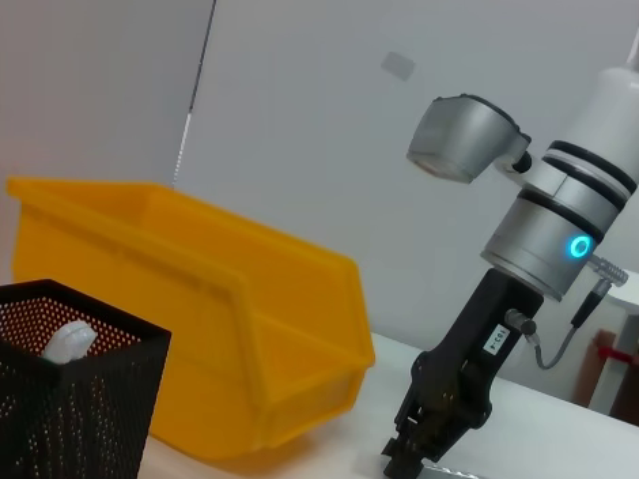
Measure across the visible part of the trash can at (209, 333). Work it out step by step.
Physical size ≈ 24.0 cm
Opposite edges: (12, 257), (358, 391)
Size in pixels = √((358 − 12)² + (391 − 257)²) = 371 px
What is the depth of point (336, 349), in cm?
57.5
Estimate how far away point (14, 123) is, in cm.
62.1
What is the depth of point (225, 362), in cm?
46.5
